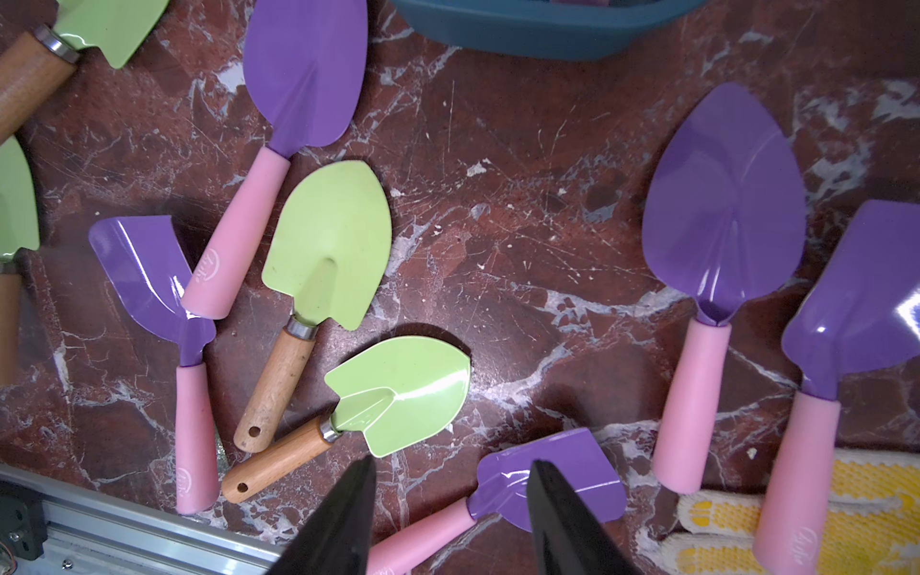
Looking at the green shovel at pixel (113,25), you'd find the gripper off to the right in this shot.
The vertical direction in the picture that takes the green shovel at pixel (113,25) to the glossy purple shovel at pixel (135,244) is down.
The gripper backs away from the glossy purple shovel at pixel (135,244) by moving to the right.
